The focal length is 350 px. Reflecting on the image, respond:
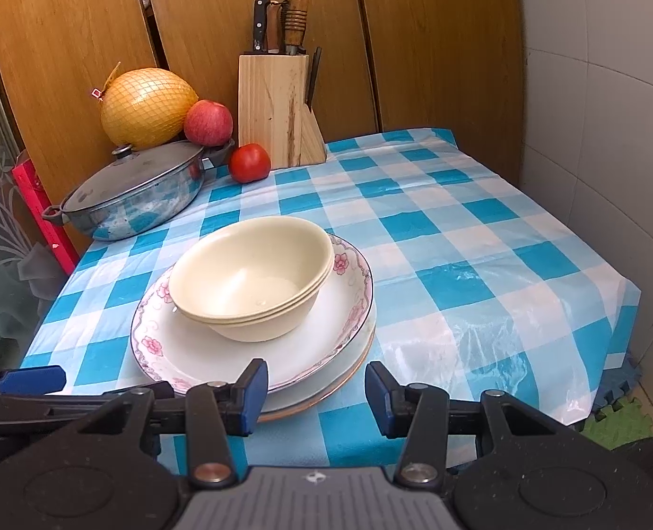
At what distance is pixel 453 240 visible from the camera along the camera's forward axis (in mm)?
355

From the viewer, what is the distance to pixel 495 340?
0.816ft

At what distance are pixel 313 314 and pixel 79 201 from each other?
419 millimetres

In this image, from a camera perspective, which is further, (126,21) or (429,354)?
(126,21)

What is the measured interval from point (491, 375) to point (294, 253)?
0.177 metres

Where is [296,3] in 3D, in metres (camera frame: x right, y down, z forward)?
(-0.042, -0.407, 0.433)

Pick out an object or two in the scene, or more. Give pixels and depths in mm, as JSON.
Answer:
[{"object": "apple", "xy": [208, 123], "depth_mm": 496}, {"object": "netted pomelo", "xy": [147, 107], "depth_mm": 458}, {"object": "blue-and-white checked plastic tablecloth", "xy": [454, 242], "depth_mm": 353}, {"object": "red tomato", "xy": [249, 163], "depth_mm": 545}, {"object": "wooden knife block", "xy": [277, 110], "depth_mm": 548}, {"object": "lidded steel pan", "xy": [133, 195], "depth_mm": 422}]

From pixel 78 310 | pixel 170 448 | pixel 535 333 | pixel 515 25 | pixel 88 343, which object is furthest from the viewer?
pixel 515 25

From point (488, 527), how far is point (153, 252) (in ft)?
1.549

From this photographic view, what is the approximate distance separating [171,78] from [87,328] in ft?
1.341

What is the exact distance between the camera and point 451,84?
0.637 m

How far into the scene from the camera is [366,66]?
1.982 feet

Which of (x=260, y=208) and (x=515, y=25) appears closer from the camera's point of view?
(x=260, y=208)

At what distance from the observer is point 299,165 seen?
23.81 inches

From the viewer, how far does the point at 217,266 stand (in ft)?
0.883

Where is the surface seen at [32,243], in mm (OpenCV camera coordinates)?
(-787, -75, 704)

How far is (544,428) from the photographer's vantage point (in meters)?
0.067

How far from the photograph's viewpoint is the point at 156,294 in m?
0.268
